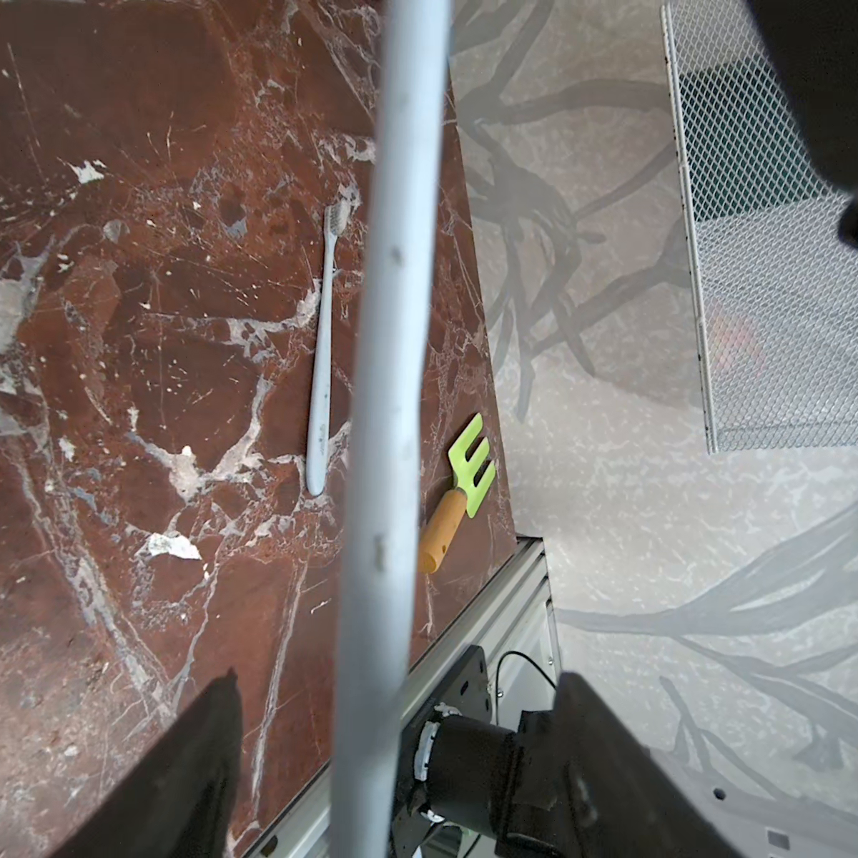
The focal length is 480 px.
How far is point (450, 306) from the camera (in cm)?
47.7
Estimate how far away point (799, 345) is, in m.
0.401
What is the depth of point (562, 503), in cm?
61.2
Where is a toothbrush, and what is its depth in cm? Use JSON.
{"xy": [338, 212], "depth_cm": 32.6}
